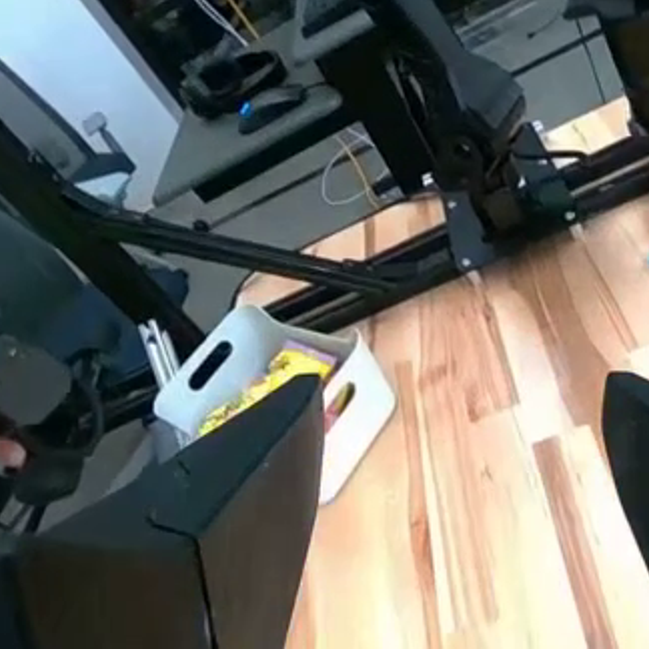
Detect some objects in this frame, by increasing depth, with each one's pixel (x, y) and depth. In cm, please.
- white plastic bin: [243, 345]; 64.4 cm
- black headphones: [221, 87]; 122.3 cm

